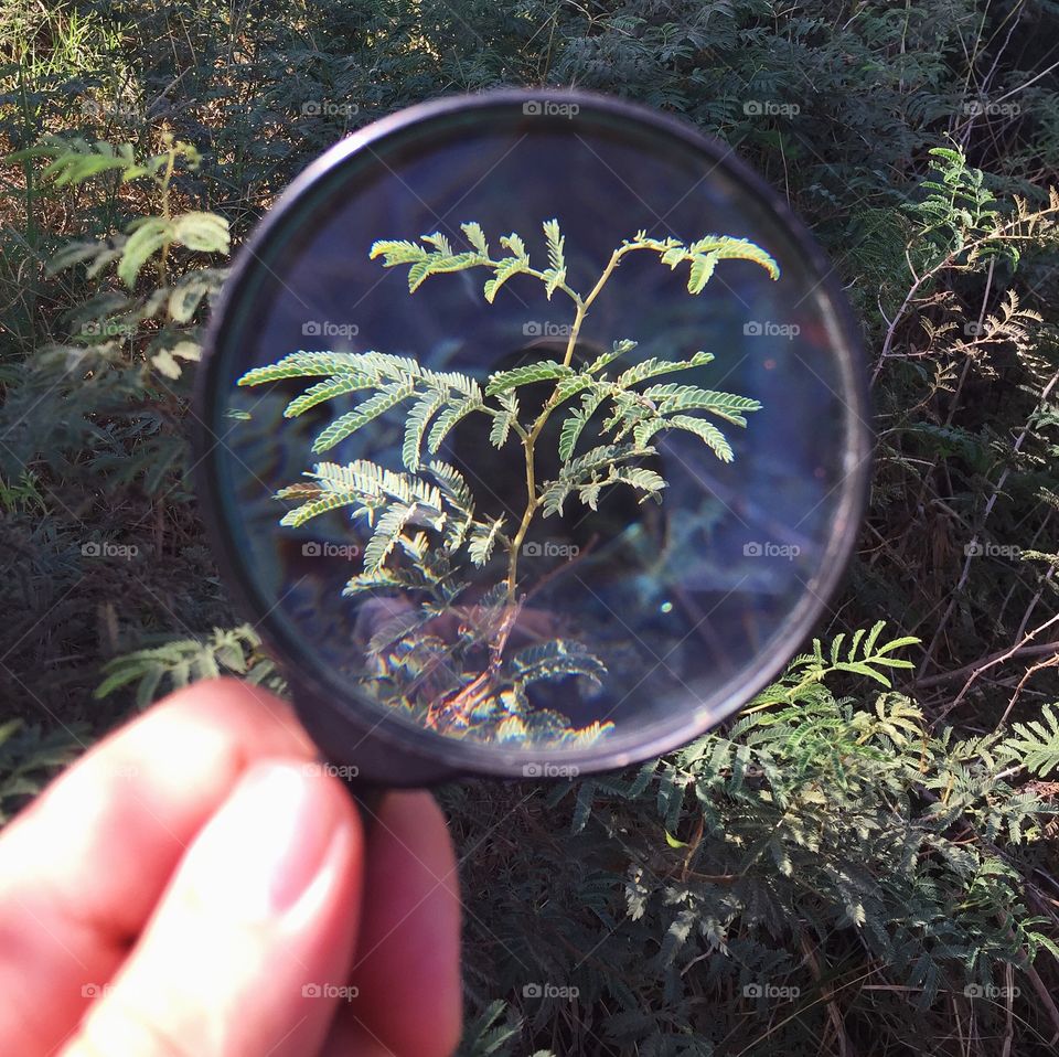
Operator: Does the black lens rim fit in 20 centimetres of space side to side? Write 1 for yes and 0 for no.
Robot: 1
Operator: How broad is the magnifying glass?
Robot: Approx. 7.8 centimetres
Operator: In three-dimensional space, how far apart are the magnifying glass at pixel (526, 438) and the black lens rim at pixel (467, 756)?
Robot: Approx. 4.4 centimetres
